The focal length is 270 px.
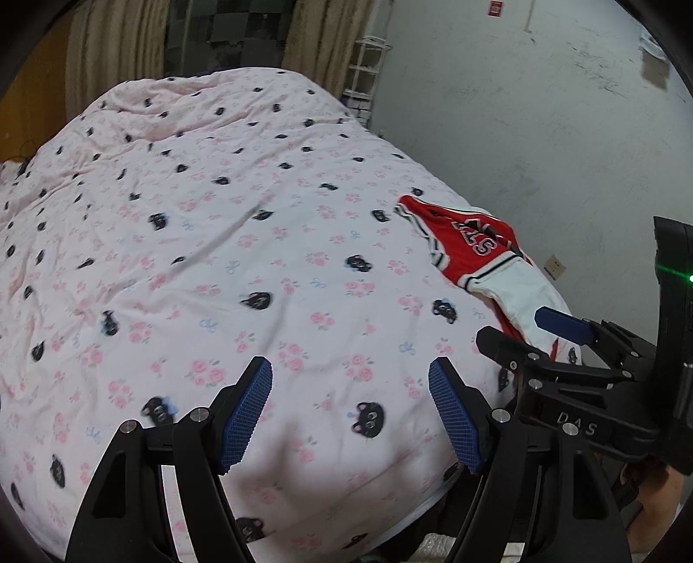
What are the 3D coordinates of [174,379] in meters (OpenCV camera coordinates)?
(-0.143, 0.072, 0.179)

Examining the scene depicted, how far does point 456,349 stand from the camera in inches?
10.24

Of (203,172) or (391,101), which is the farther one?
(391,101)

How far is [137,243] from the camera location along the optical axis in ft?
0.898

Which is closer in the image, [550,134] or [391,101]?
[550,134]

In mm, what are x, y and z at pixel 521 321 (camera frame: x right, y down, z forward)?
(221, 37, 284)

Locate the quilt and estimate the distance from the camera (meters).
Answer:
[217,217], 0.339 meters

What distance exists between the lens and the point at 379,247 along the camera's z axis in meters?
0.351

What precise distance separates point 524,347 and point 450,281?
21.4 centimetres

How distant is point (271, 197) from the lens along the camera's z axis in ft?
1.274

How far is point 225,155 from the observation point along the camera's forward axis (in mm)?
467

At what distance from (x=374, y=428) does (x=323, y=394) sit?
0.052 metres

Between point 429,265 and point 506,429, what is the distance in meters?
0.298

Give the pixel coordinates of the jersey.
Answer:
(472, 251)

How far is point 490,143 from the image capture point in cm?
104.3

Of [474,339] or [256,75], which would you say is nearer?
[474,339]

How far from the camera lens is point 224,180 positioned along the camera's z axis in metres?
0.401

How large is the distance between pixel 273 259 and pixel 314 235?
7.0cm

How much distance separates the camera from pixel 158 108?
491mm
